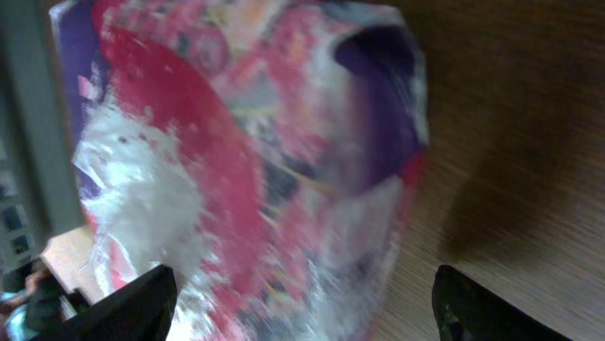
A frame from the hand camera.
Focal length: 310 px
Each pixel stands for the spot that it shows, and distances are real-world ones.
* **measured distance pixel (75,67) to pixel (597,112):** 14 cm
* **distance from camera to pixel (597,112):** 7 cm
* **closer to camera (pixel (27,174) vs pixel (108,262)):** pixel (108,262)
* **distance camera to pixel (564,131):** 7 cm
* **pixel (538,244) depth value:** 9 cm
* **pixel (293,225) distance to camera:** 6 cm
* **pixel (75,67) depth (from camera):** 10 cm
